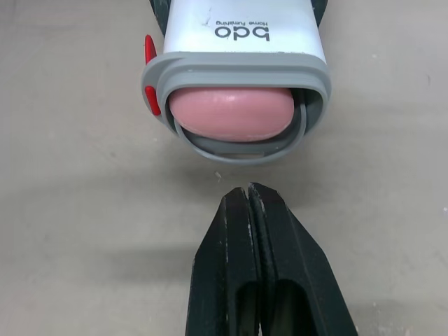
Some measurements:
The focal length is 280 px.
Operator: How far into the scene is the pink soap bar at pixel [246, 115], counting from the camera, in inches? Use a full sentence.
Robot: In camera coordinates, the pink soap bar at pixel [246, 115] has a depth of 3.7 inches.
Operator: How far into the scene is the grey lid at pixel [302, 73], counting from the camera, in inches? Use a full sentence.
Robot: In camera coordinates, the grey lid at pixel [302, 73] has a depth of 3.7 inches.
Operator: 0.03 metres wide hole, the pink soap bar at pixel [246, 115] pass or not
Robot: yep
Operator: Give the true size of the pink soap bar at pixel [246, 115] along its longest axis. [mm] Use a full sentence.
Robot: The span of the pink soap bar at pixel [246, 115] along its longest direction is 43 millimetres.
